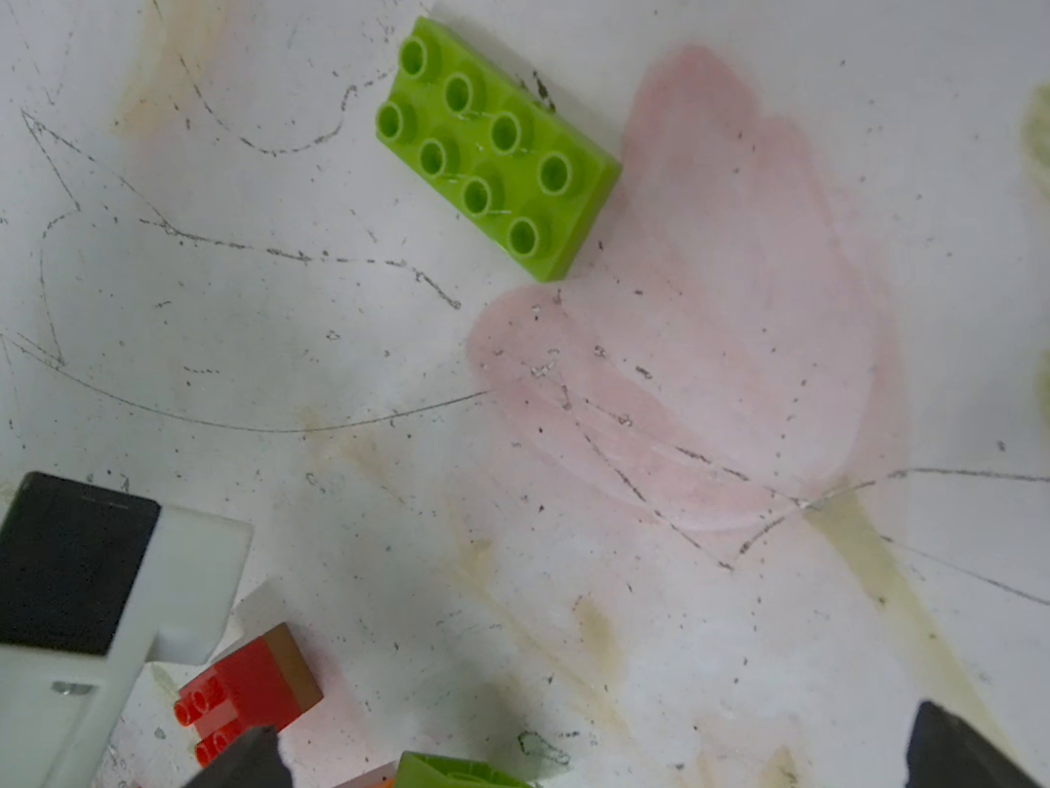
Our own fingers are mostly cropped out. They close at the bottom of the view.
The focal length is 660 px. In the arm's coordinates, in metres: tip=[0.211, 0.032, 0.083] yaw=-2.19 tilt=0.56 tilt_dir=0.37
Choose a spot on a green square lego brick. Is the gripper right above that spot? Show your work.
Green square lego brick: at (502, 159)
Spot straight below the gripper: (741, 558)
Offset right in the picture ≈ -0.059 m
Offset up in the picture ≈ 0.089 m
Picture right, in the arm's axes = (cos(yaw), sin(yaw)) = (cos(-2.19), sin(-2.19)) = (-0.580, -0.814)
Picture up, in the arm's axes = (-sin(yaw), cos(yaw)) = (0.814, -0.580)
Move = offset right × picture right + offset up × picture up = -0.059 × (-0.580, -0.814) + 0.089 × (0.814, -0.580) = (0.107, -0.004) m
Goal = tip + move = (0.211, 0.032) + (0.107, -0.004) = (0.318, 0.028) m
Distance to move = √(0.107² + (-0.004)²) = 0.107 m
Lined up (within 0.02 m)? 0.107 ≥ 0.02, so no
